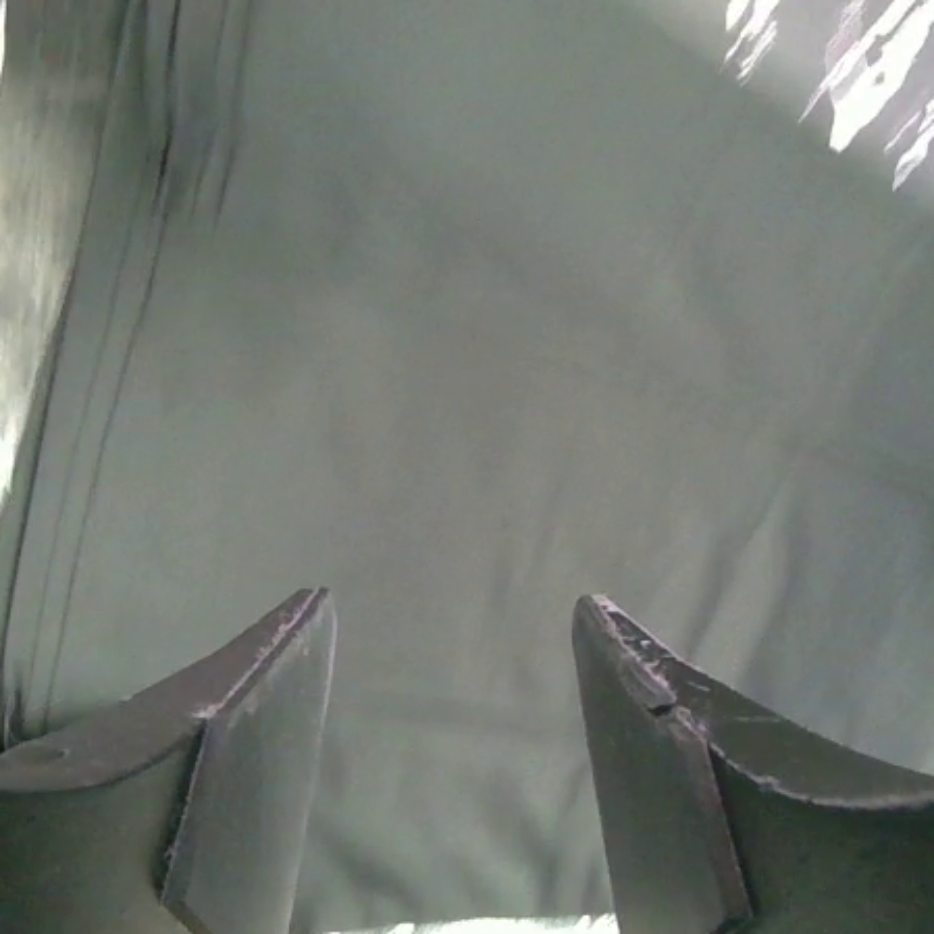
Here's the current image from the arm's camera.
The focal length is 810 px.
The fabric seen at [471, 321]: how far in front of the fingers, along the direction the hand points (millimeters)? Number only. -> 126
What is the lateral distance, with direction, from the gripper tips to the fabric seen at [471, 321] (millimeters)? -> 4 right
